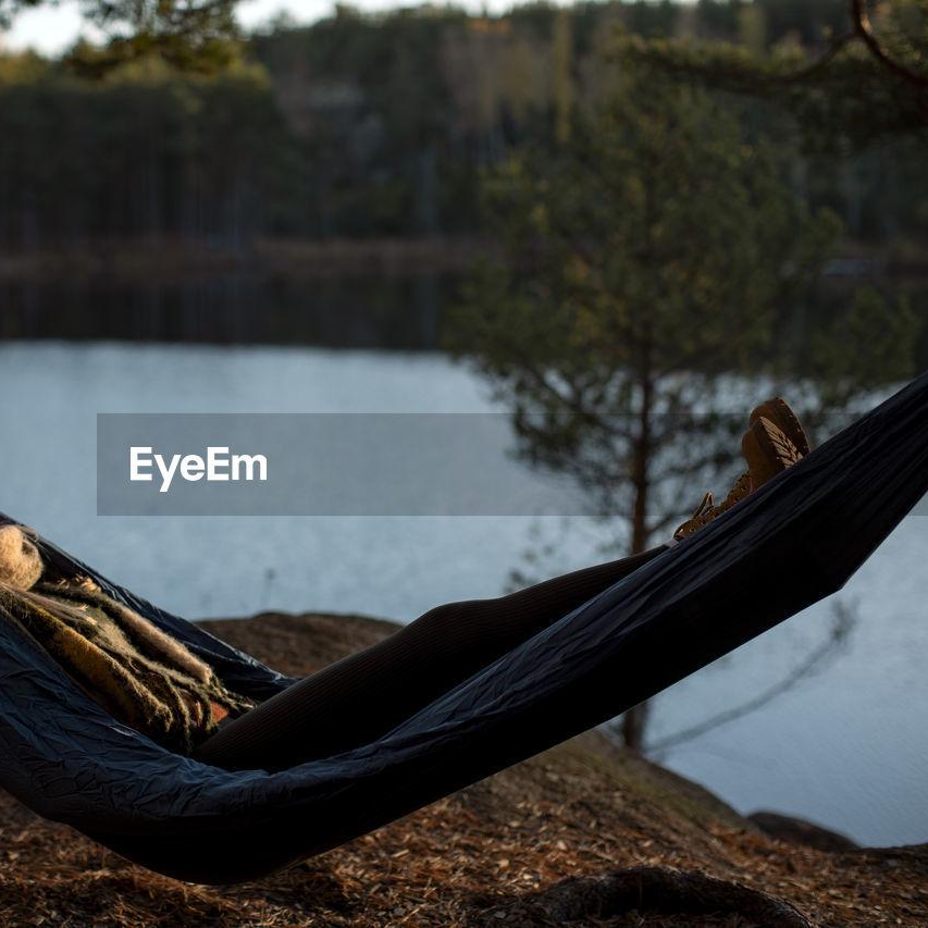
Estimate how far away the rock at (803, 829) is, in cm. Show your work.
Edges: (747, 818), (859, 847)
True size ≈ 33.5 cm
Apparent size = √((859 - 747)² + (847 - 818)²) = 116 px
Focal length ≈ 1210 px
Depth = focal length · true size / apparent size = 1210 · 33.5 / 116 = 349.4 cm
